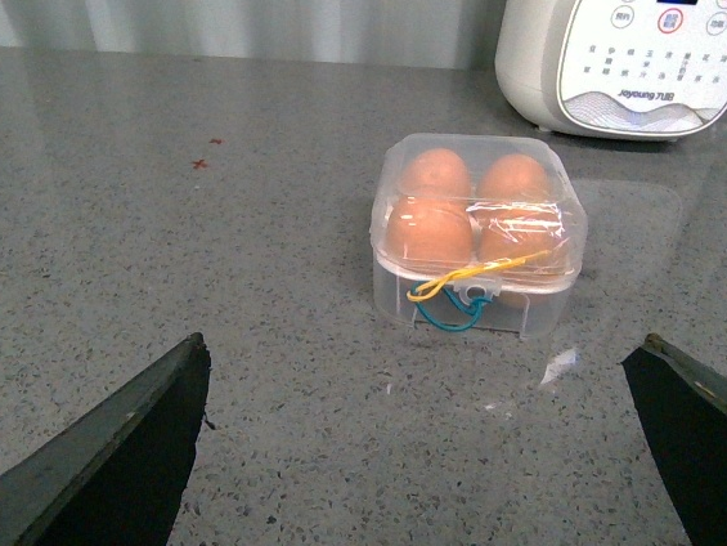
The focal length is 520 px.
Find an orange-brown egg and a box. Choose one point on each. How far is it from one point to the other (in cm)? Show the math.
Orange-brown egg: at (429, 236), depth ≈ 22.9 cm
Box: at (480, 214), depth ≈ 24.0 cm
Gap across the image ≈ 2.7 cm
Depth gap = 24.0 - 22.9 = 1.1 cm
Total distance = √(gap across the image² + depth gap²) = √(2.7² + 1.1²) = 2.9 cm
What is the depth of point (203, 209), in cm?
33.6
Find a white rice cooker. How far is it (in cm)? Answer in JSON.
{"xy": [632, 36], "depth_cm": 39.6}
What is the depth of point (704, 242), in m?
0.336
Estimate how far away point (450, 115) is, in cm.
52.1
